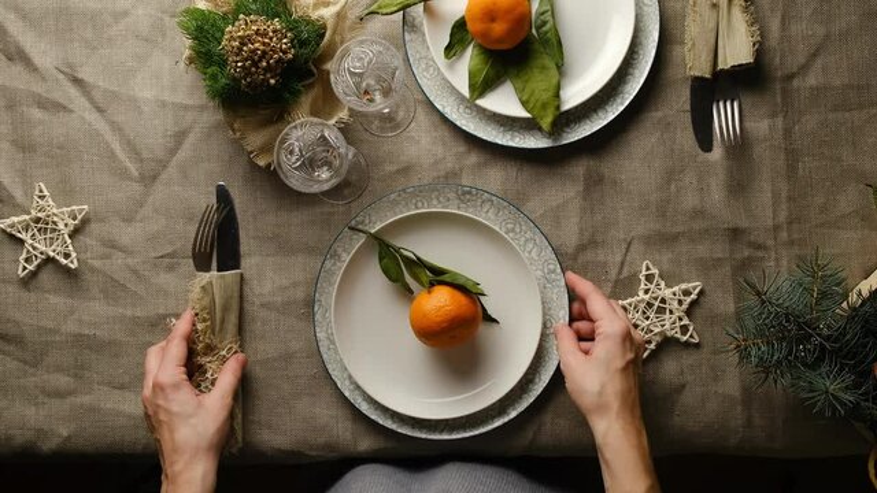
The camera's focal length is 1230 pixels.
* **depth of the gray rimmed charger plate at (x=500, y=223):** 1.30 m
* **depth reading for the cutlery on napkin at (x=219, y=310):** 1.30 m
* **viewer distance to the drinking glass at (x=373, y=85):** 1.30 m
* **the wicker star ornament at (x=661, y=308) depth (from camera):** 1.30 m
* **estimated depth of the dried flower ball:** 1.24 m
